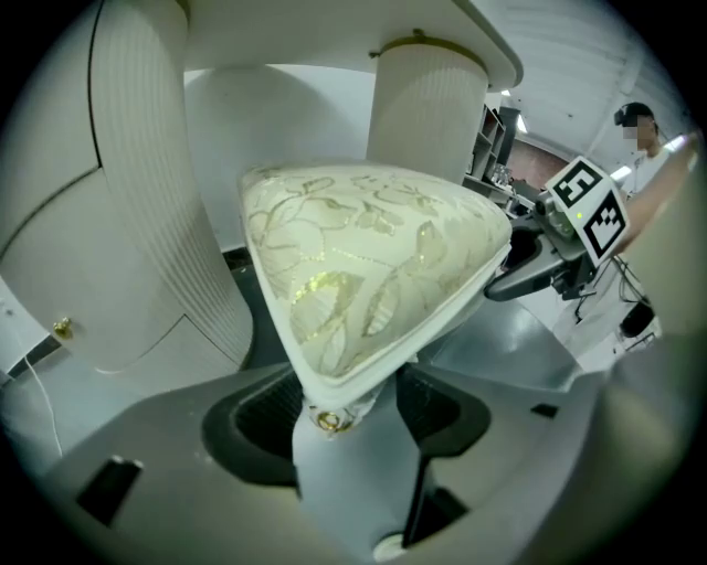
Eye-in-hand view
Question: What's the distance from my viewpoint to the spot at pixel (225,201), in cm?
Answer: The spot at pixel (225,201) sits about 48.5 centimeters away.

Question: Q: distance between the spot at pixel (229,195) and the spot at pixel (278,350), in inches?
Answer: Best guess: 22.1 inches.

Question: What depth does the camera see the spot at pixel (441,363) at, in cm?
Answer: Around 44.5 centimeters.

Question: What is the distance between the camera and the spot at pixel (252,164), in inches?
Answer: That's 18.1 inches.

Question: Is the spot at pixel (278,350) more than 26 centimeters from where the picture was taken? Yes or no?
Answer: Yes.

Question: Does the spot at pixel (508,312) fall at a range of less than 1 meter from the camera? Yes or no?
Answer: Yes.

